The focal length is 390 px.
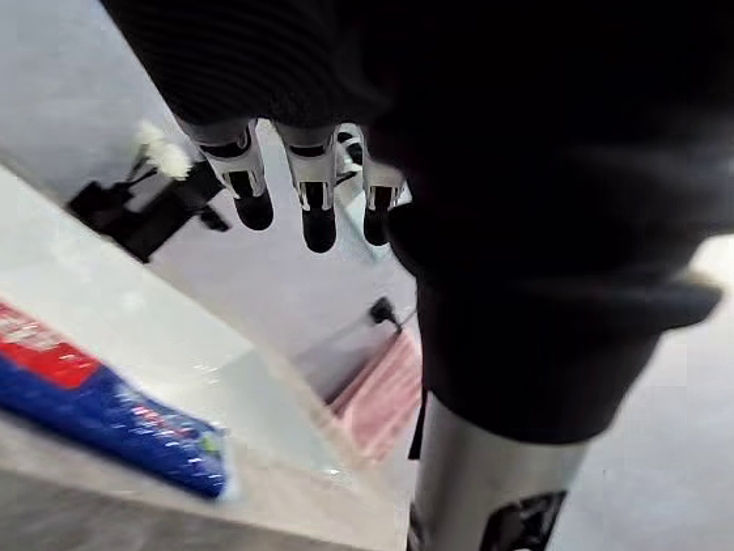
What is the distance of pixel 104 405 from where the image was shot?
0.149 meters

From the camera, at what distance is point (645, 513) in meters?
1.143

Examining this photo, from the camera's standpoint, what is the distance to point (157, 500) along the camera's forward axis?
0.152 meters

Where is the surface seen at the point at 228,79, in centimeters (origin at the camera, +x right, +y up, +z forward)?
(-2.4, 3.3, 6.9)

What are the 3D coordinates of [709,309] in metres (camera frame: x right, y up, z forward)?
(0.047, -0.005, 0.054)

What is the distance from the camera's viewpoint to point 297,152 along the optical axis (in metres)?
0.121

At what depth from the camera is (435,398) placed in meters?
0.071

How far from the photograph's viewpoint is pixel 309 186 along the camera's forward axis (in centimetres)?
14.5

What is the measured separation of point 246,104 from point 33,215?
0.433 meters

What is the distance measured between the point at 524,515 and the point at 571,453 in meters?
0.015

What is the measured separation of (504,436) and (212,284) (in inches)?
25.64

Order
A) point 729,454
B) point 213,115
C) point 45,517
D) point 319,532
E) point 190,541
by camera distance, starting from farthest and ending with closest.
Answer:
point 729,454, point 319,532, point 190,541, point 45,517, point 213,115

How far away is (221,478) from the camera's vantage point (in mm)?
183

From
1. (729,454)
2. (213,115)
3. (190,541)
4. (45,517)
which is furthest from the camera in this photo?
(729,454)

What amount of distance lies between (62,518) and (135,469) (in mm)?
30

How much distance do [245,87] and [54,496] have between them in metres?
0.142

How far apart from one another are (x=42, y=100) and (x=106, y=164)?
0.284 ft

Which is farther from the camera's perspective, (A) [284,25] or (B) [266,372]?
(B) [266,372]

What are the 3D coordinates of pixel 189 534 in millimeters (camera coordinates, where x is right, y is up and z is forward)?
(-78, -114, 166)

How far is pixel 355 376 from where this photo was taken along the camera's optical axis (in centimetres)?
97.1

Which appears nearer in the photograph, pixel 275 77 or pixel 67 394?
pixel 275 77

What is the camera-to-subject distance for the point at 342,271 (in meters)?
0.812

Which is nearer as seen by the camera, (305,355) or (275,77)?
(275,77)
